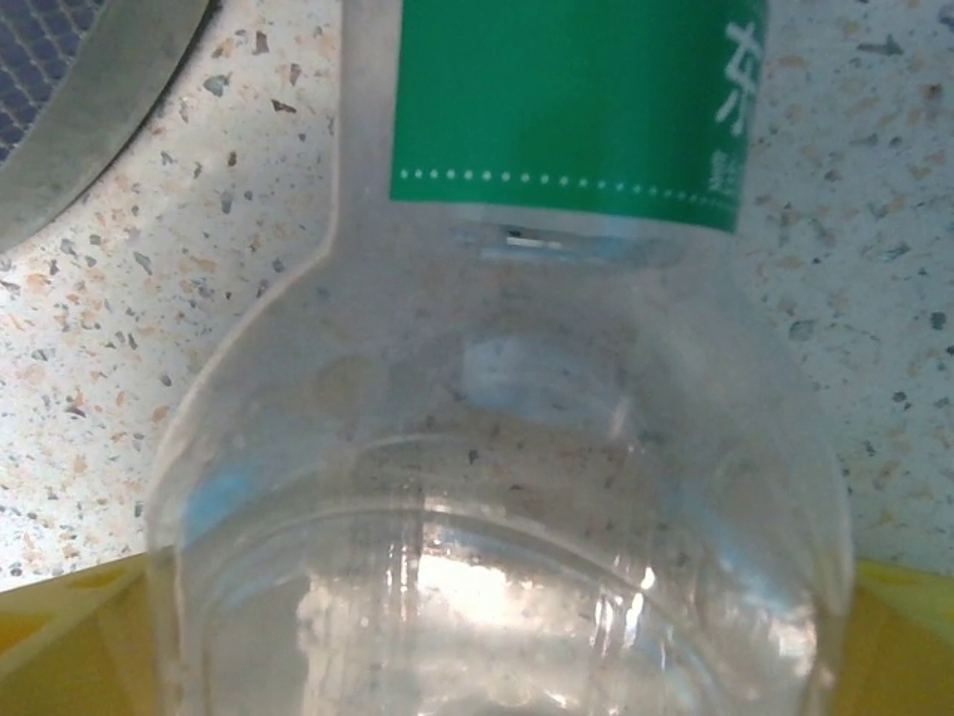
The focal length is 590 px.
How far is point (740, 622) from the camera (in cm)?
8.5
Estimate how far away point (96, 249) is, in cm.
10.1
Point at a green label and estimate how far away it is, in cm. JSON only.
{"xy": [577, 105], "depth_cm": 6.5}
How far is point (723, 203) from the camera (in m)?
0.07
